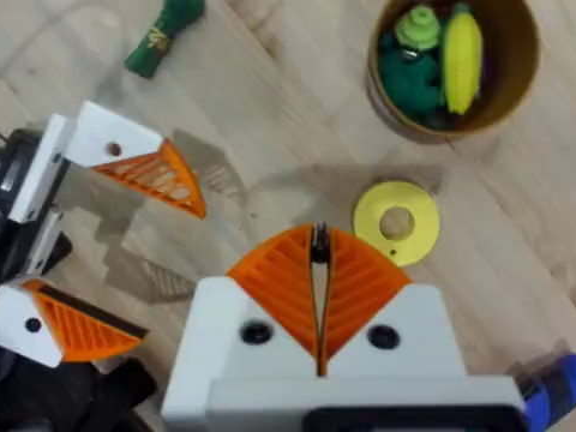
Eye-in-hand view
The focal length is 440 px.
Question: Camera-to-spot at (519, 352) range?
Answer: Around 19 inches

Question: If you stretched a string from the spot at (157, 155) straight to the spot at (36, 25), how long would it be?
Answer: Around 11 inches

Question: What is the distance between the spot at (519, 352) and the spot at (223, 187), measured point to point?
Answer: Around 15 inches

Question: The spot at (36, 25) further away than the spot at (157, 155)? Return a boolean.
Answer: True

Question: What's the distance from my viewpoint to the spot at (372, 226)?
Answer: Around 18 inches

Question: camera to the spot at (223, 187) distance pls
Answer: Around 18 inches

Question: Tell me if the spot at (238, 51) is nearer to the camera than 10 inches. Return a boolean.
Answer: False

Question: Next, the distance between the spot at (125, 292) and the spot at (238, 51).
Answer: Around 11 inches

